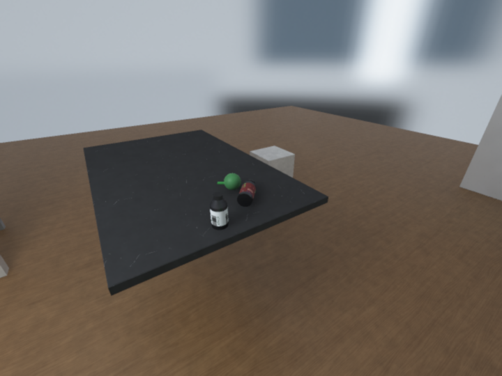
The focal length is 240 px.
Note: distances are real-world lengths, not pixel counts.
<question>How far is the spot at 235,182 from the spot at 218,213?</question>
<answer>Approx. 0.24 meters.</answer>
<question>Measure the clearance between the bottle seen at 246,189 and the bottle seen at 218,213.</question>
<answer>Approx. 0.09 meters.</answer>
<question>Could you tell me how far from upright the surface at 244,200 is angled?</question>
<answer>Approx. 0 deg.</answer>
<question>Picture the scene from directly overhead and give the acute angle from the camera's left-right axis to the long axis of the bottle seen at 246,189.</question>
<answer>Approx. 81 deg.</answer>
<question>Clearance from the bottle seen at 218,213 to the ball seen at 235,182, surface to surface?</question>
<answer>Approx. 0.18 meters.</answer>
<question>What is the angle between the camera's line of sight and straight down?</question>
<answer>Approx. 62 deg.</answer>
